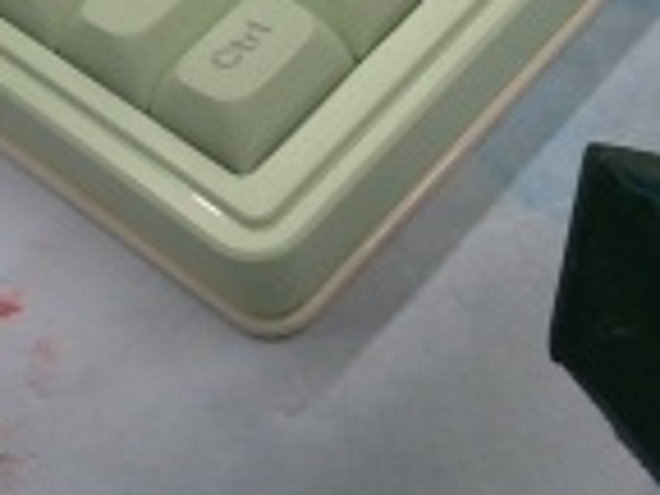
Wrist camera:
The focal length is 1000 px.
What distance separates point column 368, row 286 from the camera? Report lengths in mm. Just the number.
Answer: 144
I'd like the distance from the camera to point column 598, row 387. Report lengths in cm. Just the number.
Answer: 10.1
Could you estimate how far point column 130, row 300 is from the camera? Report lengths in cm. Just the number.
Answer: 14.7
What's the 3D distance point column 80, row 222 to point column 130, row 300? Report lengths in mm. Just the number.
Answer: 18
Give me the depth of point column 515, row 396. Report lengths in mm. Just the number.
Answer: 134
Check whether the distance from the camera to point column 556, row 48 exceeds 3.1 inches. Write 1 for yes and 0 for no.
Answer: 1
